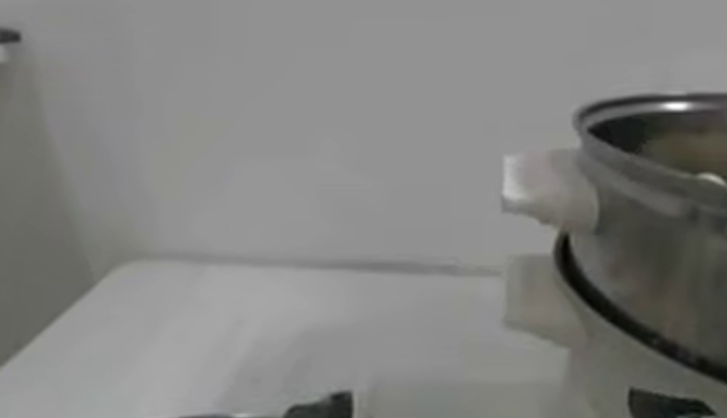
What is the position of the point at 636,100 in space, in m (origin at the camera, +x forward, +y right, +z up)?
(0.411, 0.167, 0.066)

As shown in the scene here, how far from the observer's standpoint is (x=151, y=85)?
27.17 inches

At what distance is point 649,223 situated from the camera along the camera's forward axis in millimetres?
266

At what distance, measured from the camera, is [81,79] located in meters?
0.697

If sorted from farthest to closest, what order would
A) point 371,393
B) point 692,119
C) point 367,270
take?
point 367,270
point 371,393
point 692,119

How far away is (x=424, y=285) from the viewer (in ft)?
2.215

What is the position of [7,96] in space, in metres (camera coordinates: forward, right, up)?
(0.712, -0.333, 0.105)

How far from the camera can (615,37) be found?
2.010ft

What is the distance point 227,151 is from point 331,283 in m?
0.162

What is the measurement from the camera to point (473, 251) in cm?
69.8

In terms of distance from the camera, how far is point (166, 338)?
23.15 inches

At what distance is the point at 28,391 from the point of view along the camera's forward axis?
51.8 centimetres

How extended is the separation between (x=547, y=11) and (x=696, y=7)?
0.435 feet

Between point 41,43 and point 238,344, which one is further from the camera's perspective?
point 41,43

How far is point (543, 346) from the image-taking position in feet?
1.835

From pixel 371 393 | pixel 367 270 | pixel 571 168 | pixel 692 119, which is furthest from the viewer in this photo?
pixel 367 270

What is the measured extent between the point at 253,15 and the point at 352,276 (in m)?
0.260

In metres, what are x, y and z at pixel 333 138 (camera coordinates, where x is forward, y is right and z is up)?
(0.682, -0.026, 0.066)

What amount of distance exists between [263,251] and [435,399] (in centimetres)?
29.4

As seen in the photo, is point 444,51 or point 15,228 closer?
point 444,51

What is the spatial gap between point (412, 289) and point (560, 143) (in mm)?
199

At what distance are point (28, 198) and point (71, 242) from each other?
0.191ft
